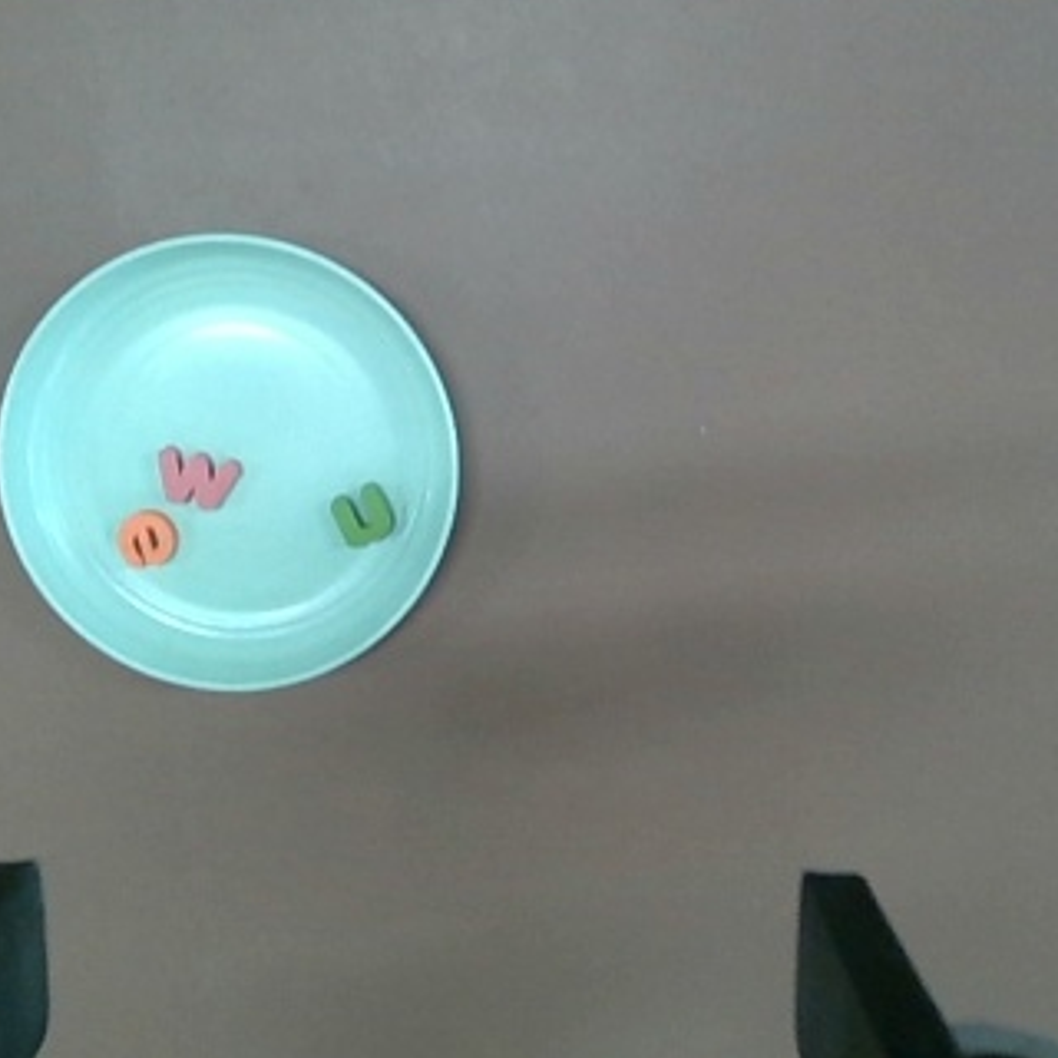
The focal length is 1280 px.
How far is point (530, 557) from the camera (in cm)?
57.6
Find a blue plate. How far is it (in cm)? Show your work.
Location: (226, 441)
Edge pixels: (228, 236), (228, 689)
Size in the image = 689 − 236 = 453 px
True size ≈ 19.7 cm
Distance from the camera = focal length × true size ÷ size in the image = 1280 × 19.7 ÷ 453 = 55.7 cm
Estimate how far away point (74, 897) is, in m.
0.599
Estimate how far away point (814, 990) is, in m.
0.142
